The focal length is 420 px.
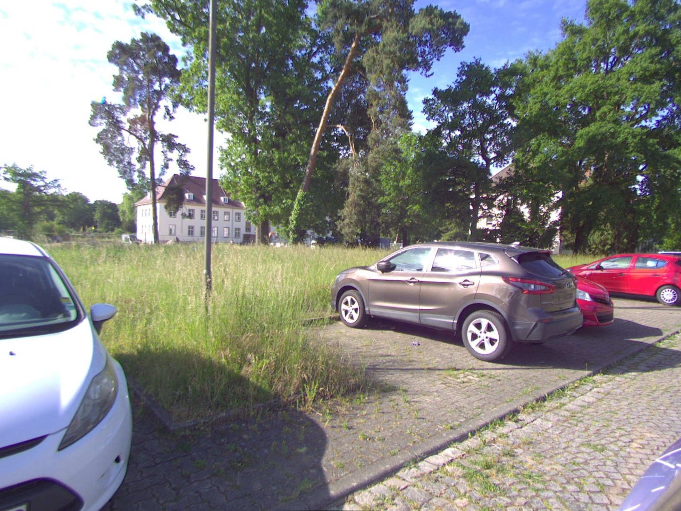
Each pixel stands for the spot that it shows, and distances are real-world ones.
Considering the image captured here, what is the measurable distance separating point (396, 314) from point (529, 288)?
7.21 ft

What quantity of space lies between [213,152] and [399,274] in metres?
3.48

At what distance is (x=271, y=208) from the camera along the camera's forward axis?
3202 centimetres

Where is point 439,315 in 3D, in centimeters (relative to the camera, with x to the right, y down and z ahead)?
(150, 87, 645)

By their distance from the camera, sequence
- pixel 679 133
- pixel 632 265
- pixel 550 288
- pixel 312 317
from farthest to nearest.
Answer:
pixel 679 133
pixel 632 265
pixel 312 317
pixel 550 288

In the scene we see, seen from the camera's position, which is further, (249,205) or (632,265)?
(249,205)

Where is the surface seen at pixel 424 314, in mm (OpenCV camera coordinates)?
(1288, 885, 6577)

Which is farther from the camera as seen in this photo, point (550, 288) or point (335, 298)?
point (335, 298)

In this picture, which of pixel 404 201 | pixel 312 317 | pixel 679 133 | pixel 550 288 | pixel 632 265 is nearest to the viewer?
pixel 550 288

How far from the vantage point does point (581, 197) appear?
39.7m

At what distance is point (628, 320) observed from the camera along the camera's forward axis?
9.32m

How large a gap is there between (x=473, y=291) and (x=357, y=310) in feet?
8.06

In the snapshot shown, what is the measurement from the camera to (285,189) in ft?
125

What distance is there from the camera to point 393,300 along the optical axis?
707cm

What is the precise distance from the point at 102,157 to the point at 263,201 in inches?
783

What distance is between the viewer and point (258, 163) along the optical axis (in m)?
33.5

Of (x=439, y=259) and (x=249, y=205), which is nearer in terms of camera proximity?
(x=439, y=259)

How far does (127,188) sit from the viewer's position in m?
43.1

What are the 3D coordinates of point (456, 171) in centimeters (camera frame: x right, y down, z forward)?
(1004, -700, 3704)

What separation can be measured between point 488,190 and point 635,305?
101 feet

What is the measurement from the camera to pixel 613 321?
8.16 m

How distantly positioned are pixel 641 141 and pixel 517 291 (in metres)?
38.5

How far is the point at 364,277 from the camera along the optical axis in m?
7.53
